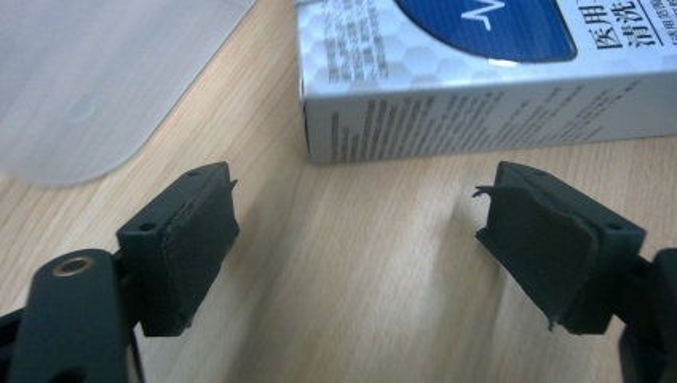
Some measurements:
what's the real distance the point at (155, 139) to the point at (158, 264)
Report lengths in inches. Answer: 2.6
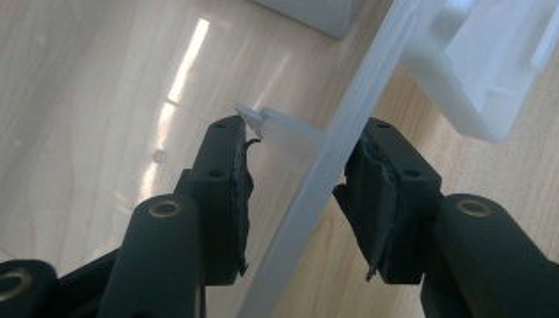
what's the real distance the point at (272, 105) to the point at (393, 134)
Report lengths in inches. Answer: 3.4
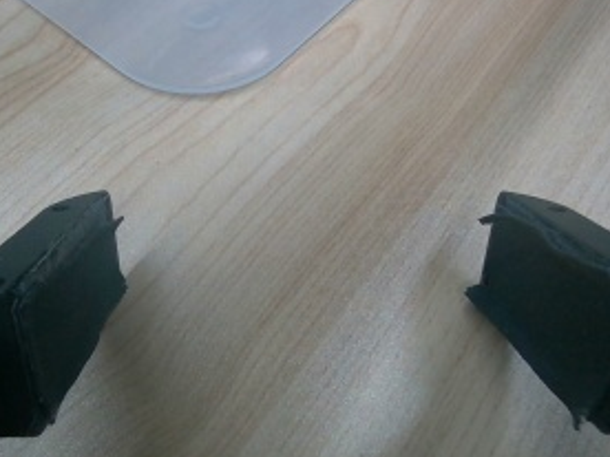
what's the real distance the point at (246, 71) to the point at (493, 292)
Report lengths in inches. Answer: 3.2
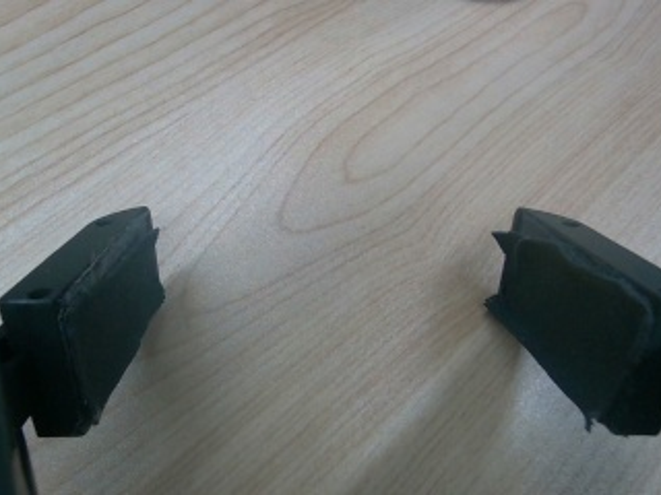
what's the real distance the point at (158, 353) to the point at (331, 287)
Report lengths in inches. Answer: 1.6
